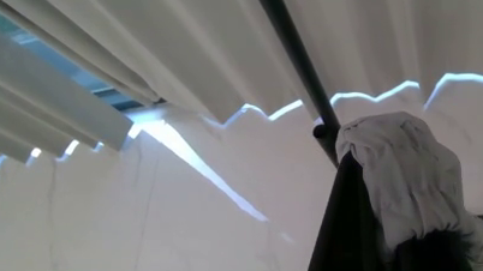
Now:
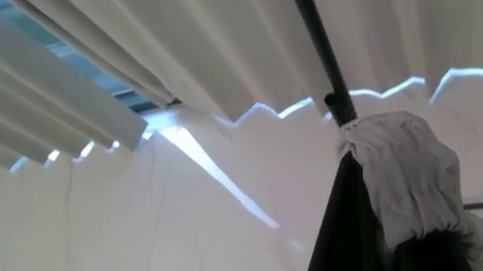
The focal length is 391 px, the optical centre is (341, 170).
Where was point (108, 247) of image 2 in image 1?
[93, 252]
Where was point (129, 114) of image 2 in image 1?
[112, 113]
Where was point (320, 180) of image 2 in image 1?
[310, 187]
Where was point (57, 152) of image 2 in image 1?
[38, 151]
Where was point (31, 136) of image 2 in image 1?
[11, 135]
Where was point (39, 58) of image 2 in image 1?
[14, 57]
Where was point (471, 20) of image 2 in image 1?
[469, 26]
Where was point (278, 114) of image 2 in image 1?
[268, 116]
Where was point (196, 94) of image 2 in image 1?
[183, 95]
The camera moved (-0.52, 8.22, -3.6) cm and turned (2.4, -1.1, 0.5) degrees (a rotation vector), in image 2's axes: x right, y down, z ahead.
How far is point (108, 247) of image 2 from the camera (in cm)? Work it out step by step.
In image 1: (93, 252)
Lens distortion: small
Corrected for the turn = (93, 252) rotated by (-2.4, 1.1, -0.5) degrees = (102, 270)
Parallax in y = 270 - 247 = 23 px
Pixels from centre = 270 - 170 = 100 px
Depth = (focal length × move down - pixels from centre × move ahead) / parallax = (391 × 8.22 - 100 × (-3.6)) / 23 = (3214.02 - (-360)) / 23 = 3574.02 / 23 = 155.4 cm
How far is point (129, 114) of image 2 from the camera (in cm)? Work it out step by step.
In image 1: (112, 113)
Lens distortion: small
Corrected for the turn = (112, 113) rotated by (-2.4, 1.1, -0.5) degrees = (123, 132)
Parallax in y = 132 - 114 = 18 px
Pixels from centre = 132 - 170 = -38 px
Depth = (focal length × move down - pixels from centre × move ahead) / parallax = (391 × 8.22 - (-38) × (-3.6)) / 18 = (3214.02 - 136.8) / 18 = 3077.22 / 18 = 171.0 cm
